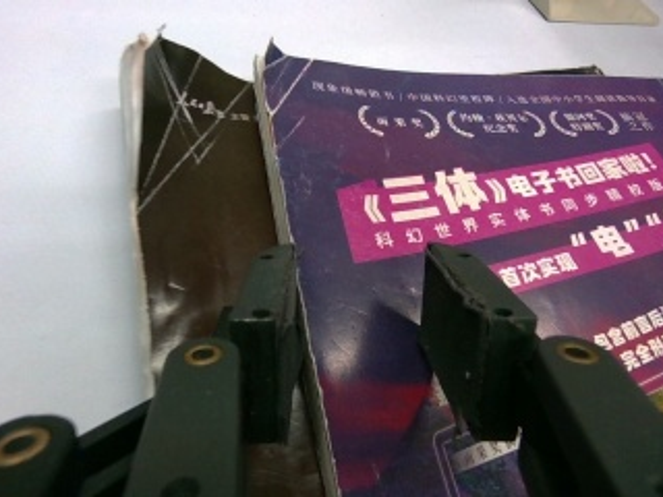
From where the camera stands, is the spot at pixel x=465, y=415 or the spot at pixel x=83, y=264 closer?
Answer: The spot at pixel x=465, y=415.
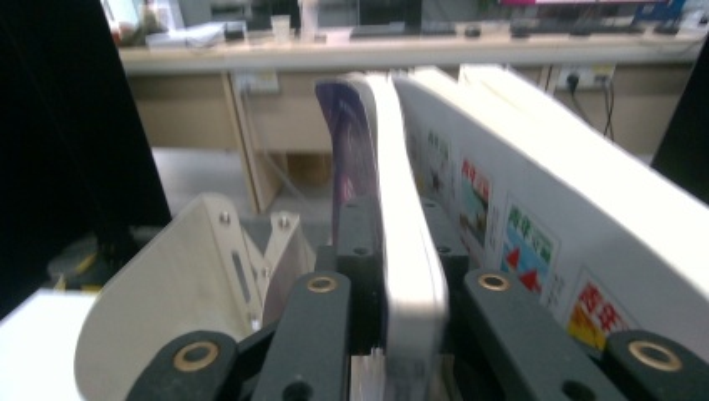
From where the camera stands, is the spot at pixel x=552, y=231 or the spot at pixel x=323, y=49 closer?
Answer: The spot at pixel x=552, y=231.
